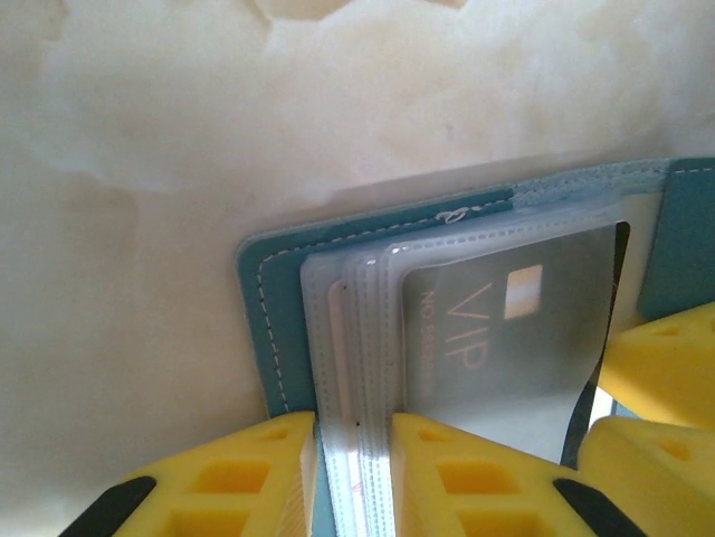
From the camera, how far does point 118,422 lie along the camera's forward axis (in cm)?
8.1

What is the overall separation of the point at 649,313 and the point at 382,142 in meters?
0.089

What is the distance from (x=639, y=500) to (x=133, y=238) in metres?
0.096

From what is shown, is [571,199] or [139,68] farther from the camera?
[571,199]

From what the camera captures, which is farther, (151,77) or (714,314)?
(714,314)

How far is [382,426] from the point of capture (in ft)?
0.303

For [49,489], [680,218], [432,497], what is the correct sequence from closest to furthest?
[432,497]
[49,489]
[680,218]

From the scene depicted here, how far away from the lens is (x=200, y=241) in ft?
0.245

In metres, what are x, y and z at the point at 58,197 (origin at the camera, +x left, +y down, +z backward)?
(0.043, -0.011, -0.064)

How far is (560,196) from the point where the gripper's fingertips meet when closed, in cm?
6.7

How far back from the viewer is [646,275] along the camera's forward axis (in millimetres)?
110

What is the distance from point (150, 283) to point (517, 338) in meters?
0.074

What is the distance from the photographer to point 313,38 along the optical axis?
0.070 m

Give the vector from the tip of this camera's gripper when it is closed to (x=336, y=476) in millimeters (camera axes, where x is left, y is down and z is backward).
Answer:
(4, 11, -3)

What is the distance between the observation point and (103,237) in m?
0.069

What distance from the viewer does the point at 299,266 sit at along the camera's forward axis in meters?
0.078

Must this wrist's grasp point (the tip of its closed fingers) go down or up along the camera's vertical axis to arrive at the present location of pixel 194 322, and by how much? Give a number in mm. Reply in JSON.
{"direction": "up", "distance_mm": 25}

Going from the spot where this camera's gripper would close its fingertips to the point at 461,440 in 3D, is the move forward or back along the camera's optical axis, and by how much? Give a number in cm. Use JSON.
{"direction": "back", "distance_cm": 1.8}

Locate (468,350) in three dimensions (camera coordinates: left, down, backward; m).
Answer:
(-0.025, 0.016, -0.091)

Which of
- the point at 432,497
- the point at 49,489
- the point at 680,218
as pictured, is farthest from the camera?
the point at 680,218

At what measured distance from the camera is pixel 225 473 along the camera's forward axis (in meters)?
0.071

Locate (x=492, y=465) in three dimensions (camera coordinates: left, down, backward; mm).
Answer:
(-22, 31, -69)

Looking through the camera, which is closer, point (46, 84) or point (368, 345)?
point (46, 84)

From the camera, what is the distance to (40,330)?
0.070 meters

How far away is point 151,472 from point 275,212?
1.79 inches

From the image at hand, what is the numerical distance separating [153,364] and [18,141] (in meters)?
0.041
